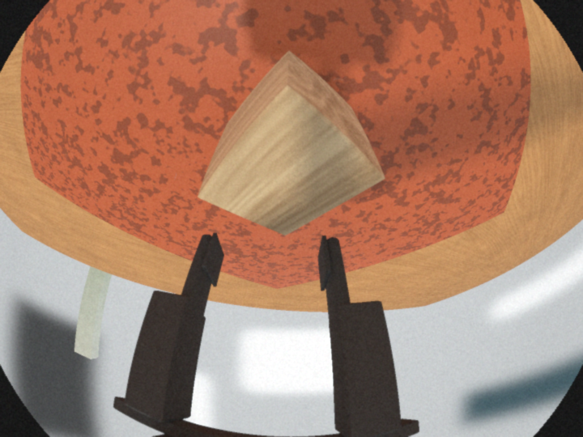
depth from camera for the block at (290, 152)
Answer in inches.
Approximately 1.9 in

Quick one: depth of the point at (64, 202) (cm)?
Approximately 13.1 cm

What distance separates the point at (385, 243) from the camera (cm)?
Approximately 19.8 cm

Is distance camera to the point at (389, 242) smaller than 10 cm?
Nope

